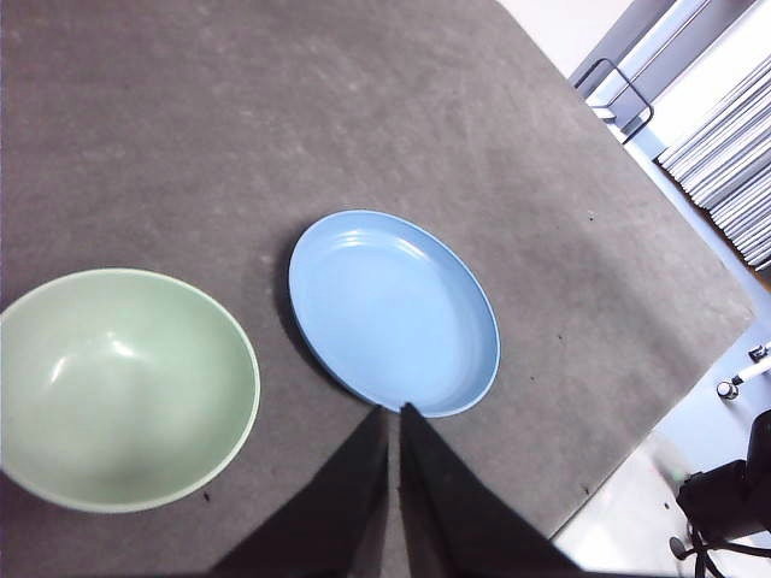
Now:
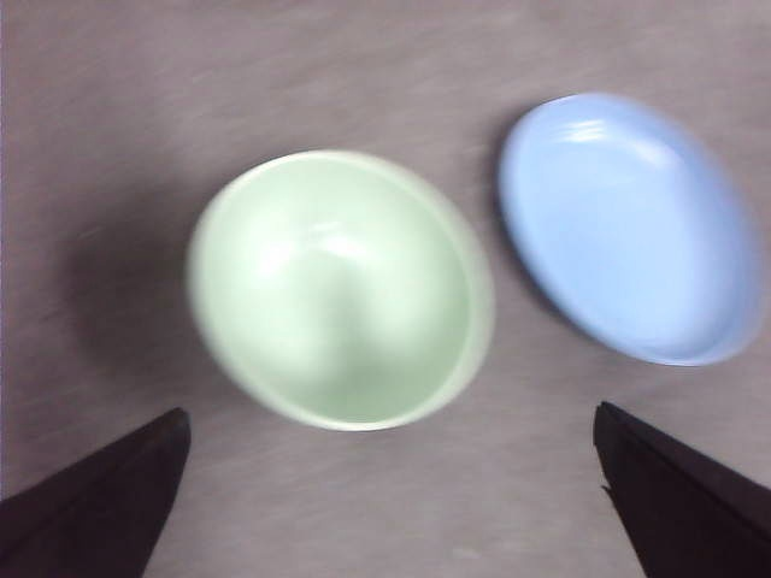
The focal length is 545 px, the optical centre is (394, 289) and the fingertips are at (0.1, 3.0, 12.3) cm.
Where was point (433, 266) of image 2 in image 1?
[221, 360]
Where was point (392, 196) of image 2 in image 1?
[179, 304]
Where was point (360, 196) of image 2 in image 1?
[148, 306]
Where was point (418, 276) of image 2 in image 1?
[207, 370]
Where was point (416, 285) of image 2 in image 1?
[205, 379]
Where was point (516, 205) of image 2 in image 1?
[300, 301]
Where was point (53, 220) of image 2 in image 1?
out of view
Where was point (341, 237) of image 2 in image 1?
[129, 344]
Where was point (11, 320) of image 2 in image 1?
out of view
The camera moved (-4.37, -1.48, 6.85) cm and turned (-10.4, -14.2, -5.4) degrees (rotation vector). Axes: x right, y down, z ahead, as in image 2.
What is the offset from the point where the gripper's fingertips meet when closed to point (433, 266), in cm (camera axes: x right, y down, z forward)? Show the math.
Match in image 1: (221, 360)
Lens distortion: small
With the camera's turn undone = (221, 360) rotated by (10.4, 14.2, 5.4) degrees = (361, 250)
Parallax in x = 361 - 433 = -72 px
Pixels from centre = 361 - 394 = -33 px
Depth = (focal length * move right - pixels from centre * move ahead) / parallax = (545 * (-4.37) - (-33) * 6.85) / (-72) = (-2381.65 - (-226.05)) / (-72) = -2155.6 / (-72) = 29.9 cm
Right of the camera = (x - centre x) * depth / focal length = (433 - 394) * 29.9 / 545 = 2.1 cm
Down from the camera = (y - centre y) * depth / focal length = (266 - 289) * 29.9 / 545 = -1.3 cm
Offset = (right, down, depth) - fingertips = (2.1, -1.3, 29.9) - (0.1, 3.0, 12.3) = (2.0, -4.3, 17.6) cm
Would the fingertips close on that exact spot? no
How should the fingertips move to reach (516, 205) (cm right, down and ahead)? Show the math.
Match in image 1: (300, 301)
Lens distortion: small
With the camera's turn undone = (300, 301) rotated by (10.4, 14.2, 5.4) degrees = (440, 199)
Parallax in x = 440 - 516 = -76 px
Pixels from centre = 440 - 394 = 46 px
Depth = (focal length * move right - pixels from centre * move ahead) / parallax = (545 * (-4.37) - 46 * 6.85) / (-76) = (-2381.65 - 315.1) / (-76) = -2696.75 / (-76) = 35.5 cm
Right of the camera = (x - centre x) * depth / focal length = (516 - 394) * 35.5 / 545 = 7.9 cm
Down from the camera = (y - centre y) * depth / focal length = (205 - 289) * 35.5 / 545 = -5.5 cm
Offset = (right, down, depth) - fingertips = (7.9, -5.5, 35.5) - (0.1, 3.0, 12.3) = (7.8, -8.5, 23.2) cm
Would the fingertips close on that exact spot? no
